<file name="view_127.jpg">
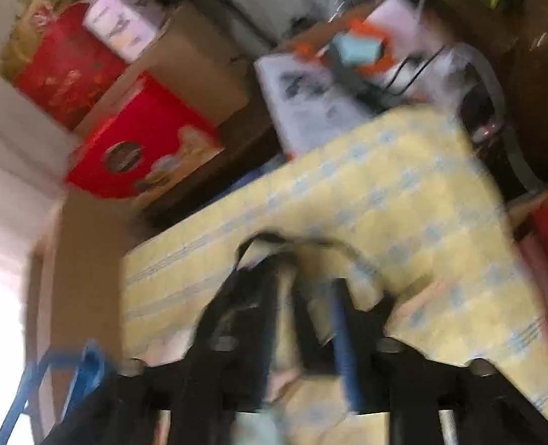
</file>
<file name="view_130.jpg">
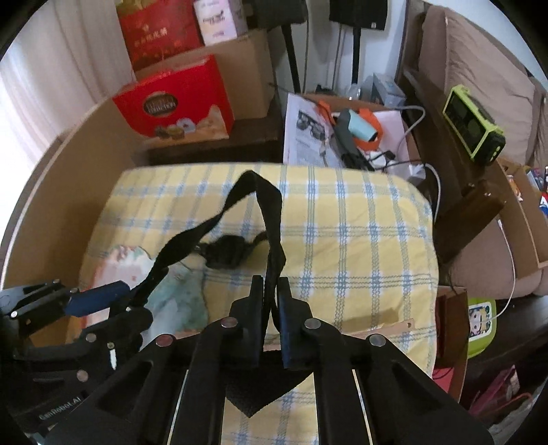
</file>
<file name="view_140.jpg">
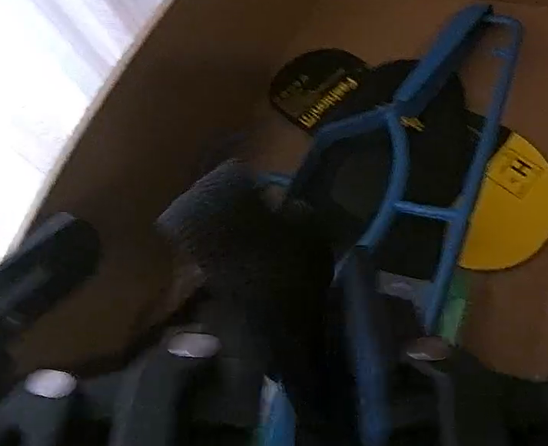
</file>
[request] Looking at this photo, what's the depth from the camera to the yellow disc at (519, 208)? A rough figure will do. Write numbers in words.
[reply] twenty-three centimetres
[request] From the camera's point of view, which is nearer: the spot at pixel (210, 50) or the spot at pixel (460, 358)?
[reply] the spot at pixel (460, 358)
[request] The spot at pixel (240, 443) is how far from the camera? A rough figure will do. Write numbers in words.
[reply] eight centimetres
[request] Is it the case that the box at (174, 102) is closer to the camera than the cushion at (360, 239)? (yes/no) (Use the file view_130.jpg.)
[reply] no
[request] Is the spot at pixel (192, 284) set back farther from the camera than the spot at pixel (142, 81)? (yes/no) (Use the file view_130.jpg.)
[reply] no
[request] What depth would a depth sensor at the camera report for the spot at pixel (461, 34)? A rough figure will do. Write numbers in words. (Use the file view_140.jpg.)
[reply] twenty-seven centimetres
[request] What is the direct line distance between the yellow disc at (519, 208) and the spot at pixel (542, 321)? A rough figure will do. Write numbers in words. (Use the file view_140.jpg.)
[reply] six centimetres
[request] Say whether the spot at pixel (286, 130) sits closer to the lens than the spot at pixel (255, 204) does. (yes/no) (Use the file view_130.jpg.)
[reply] no
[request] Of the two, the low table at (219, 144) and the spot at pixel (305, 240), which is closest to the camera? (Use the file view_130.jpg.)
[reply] the spot at pixel (305, 240)
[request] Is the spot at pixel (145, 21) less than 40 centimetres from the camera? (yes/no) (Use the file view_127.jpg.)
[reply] no
